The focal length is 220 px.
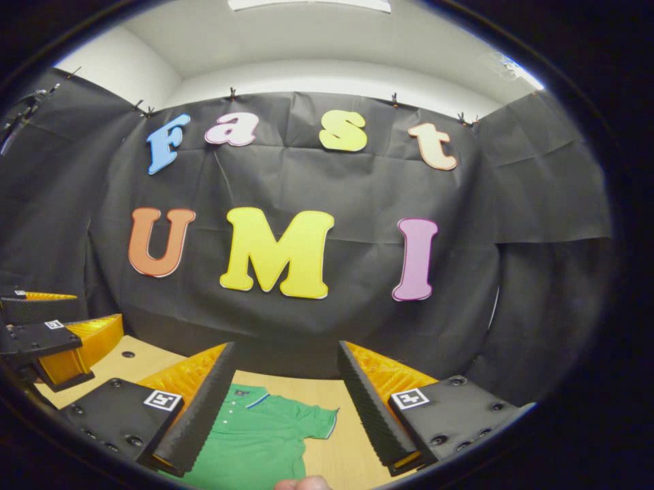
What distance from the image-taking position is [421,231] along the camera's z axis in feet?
2.36

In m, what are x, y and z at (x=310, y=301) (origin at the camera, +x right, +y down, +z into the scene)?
(-0.045, 0.195, 0.647)

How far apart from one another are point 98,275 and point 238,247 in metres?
0.69

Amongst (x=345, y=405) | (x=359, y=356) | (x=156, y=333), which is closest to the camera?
(x=359, y=356)

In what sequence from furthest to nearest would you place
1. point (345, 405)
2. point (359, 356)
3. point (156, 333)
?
point (156, 333) > point (345, 405) > point (359, 356)

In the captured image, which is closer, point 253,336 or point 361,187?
point 253,336

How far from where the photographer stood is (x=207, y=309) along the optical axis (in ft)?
2.00

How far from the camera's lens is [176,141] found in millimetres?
702

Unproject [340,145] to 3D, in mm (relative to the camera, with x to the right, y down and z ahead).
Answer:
(71, -457, 807)

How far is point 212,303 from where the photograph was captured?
613 mm

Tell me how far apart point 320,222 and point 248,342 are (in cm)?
50.6

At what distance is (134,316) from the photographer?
0.55 metres

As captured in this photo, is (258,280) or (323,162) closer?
(258,280)

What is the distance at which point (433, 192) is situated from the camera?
2.518 feet

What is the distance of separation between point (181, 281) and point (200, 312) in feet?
0.46

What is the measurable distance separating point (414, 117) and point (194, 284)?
1.33 metres

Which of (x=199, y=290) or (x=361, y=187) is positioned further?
(x=361, y=187)

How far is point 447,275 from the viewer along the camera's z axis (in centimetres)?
70.4

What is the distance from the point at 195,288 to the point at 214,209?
321 millimetres

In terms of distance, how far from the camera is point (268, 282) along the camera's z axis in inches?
25.36

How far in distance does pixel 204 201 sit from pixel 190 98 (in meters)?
0.91

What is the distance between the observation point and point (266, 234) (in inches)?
26.52

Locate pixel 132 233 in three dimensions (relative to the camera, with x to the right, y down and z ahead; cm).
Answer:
(-75.5, -6.2, 60.6)
